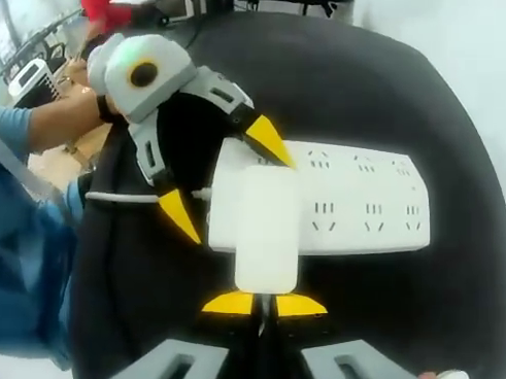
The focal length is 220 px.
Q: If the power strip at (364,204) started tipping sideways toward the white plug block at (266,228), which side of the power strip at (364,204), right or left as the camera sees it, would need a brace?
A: Left
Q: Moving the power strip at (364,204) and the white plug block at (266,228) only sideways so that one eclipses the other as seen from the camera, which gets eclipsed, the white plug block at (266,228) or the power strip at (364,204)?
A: The power strip
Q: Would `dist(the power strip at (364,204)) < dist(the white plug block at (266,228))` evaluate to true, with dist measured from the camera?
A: No
